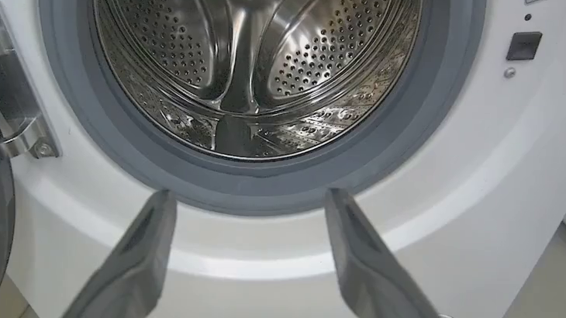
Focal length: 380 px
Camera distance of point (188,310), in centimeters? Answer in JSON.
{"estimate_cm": 46}
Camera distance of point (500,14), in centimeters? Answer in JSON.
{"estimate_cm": 30}
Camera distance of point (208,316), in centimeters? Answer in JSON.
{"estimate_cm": 47}
